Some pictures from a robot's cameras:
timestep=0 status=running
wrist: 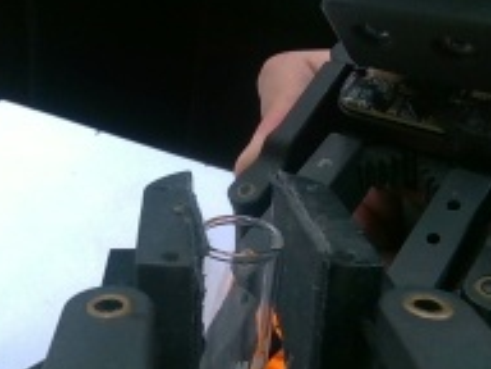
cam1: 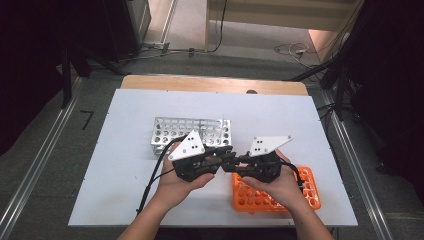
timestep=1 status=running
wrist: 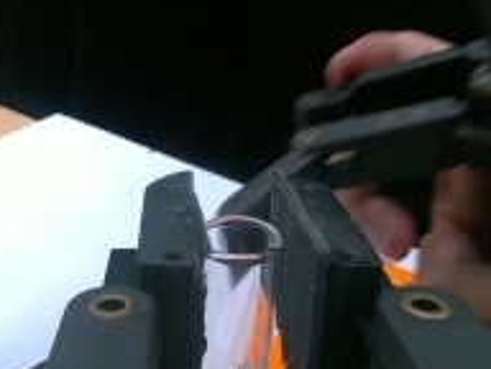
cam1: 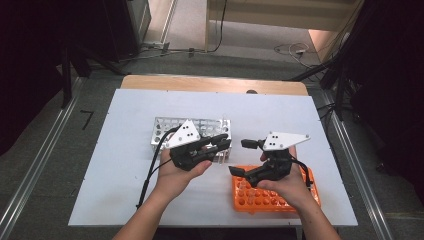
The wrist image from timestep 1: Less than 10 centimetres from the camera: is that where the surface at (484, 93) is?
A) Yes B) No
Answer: B
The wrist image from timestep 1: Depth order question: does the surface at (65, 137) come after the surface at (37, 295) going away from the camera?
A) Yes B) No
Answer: A
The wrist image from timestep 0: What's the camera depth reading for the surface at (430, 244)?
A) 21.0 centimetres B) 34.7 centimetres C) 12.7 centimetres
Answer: C
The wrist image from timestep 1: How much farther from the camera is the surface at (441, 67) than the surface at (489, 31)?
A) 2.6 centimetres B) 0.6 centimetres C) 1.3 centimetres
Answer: A
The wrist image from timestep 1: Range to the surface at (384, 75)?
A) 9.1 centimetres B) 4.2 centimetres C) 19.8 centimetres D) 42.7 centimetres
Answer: C
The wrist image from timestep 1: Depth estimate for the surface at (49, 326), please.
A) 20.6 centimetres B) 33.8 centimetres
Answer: B
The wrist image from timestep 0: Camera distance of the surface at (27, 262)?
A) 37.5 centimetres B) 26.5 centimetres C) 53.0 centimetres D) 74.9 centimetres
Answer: A
